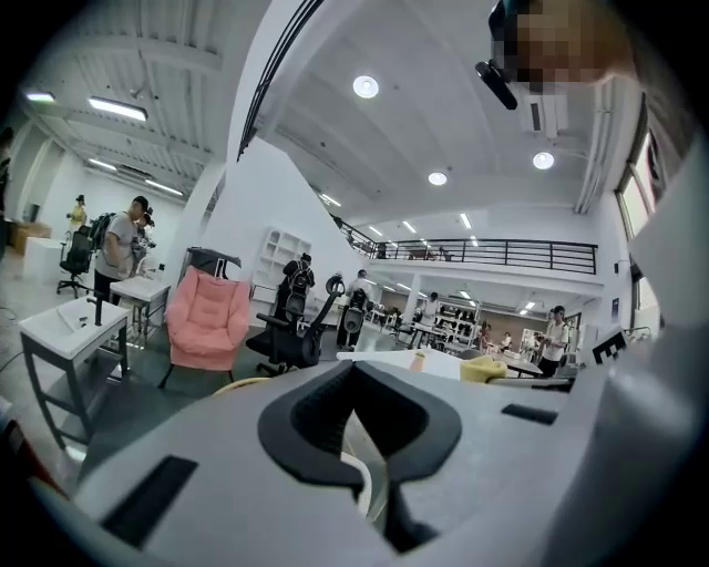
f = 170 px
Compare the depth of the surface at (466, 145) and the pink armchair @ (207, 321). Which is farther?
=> surface at (466, 145)
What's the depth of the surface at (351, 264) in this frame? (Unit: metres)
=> 4.94
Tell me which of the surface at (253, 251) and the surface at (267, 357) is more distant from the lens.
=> surface at (253, 251)
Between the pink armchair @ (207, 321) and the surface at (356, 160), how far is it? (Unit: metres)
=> 7.29
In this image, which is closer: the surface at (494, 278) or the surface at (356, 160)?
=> surface at (494, 278)
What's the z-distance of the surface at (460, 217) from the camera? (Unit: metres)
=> 6.42
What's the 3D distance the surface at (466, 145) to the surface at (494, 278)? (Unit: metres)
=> 4.10
